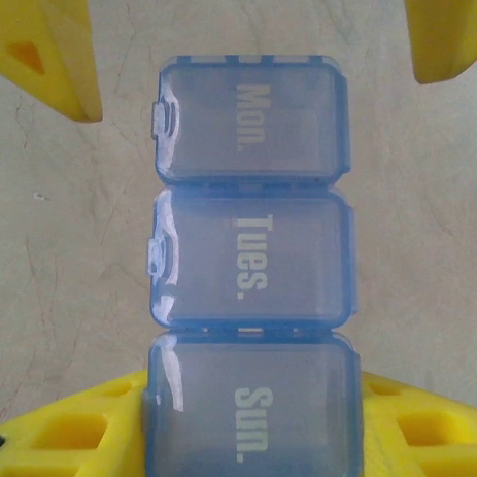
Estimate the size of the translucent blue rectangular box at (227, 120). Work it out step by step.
True span ≈ 4.0 cm
Edges: (152, 120), (347, 120)
Apparent span = 347 - 152 = 195 px
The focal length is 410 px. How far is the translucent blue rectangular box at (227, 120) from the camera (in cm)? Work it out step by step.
Depth = focal length × true span / apparent span = 410 × 4.0 / 195 = 8.4 cm
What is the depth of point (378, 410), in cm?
7.1
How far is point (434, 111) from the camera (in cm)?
48.1
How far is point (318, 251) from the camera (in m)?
0.080
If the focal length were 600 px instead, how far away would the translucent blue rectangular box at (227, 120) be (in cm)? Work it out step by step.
Depth = focal length × true span / apparent span = 600 × 4.0 / 195 = 12.3 cm
